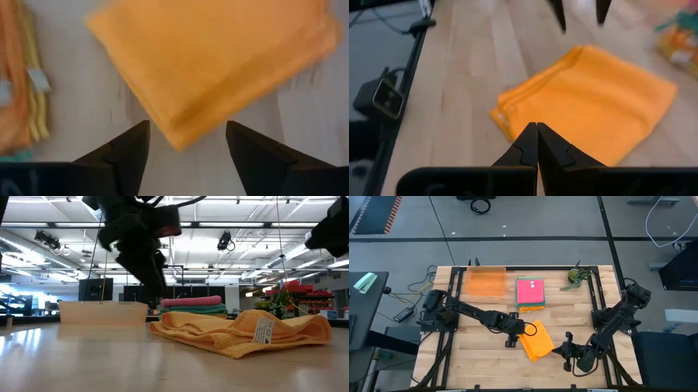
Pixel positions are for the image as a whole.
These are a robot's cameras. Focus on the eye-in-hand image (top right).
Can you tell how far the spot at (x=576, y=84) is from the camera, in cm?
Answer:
23.4 cm
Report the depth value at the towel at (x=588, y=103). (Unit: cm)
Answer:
22.1 cm
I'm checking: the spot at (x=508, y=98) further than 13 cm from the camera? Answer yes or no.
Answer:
yes
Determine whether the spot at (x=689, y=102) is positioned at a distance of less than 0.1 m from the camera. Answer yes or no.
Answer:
no
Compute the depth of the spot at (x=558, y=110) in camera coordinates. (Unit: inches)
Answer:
8.7 in
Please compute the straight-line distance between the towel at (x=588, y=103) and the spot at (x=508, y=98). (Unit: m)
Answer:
0.103 m
